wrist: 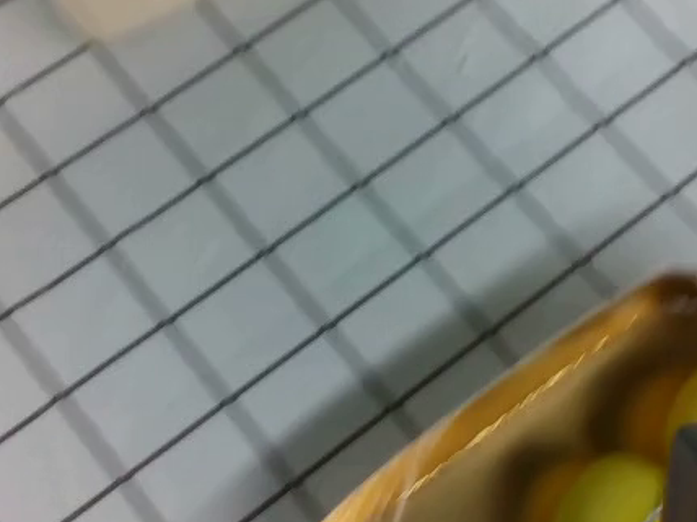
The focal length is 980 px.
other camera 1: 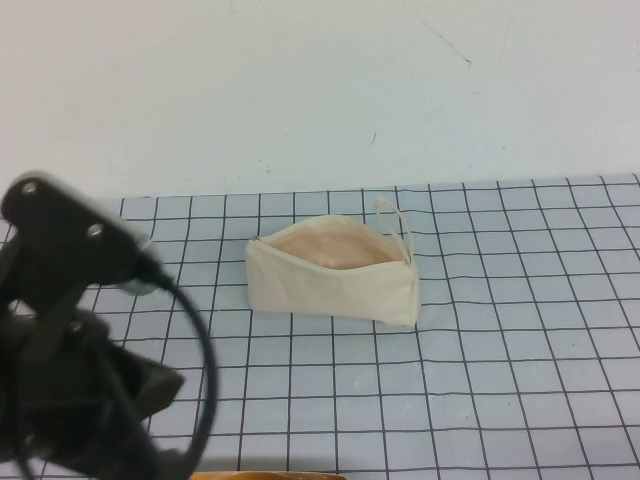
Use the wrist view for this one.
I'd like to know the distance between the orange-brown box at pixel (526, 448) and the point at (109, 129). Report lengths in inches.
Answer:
8.4in
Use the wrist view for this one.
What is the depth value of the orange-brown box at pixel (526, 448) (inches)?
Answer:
14.4in
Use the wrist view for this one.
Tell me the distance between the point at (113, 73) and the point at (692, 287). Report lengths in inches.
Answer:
9.9in
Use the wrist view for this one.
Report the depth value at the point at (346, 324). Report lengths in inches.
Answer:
15.2in
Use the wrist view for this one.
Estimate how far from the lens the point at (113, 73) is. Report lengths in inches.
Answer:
16.5in
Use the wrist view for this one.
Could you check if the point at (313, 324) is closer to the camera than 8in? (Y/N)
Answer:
N
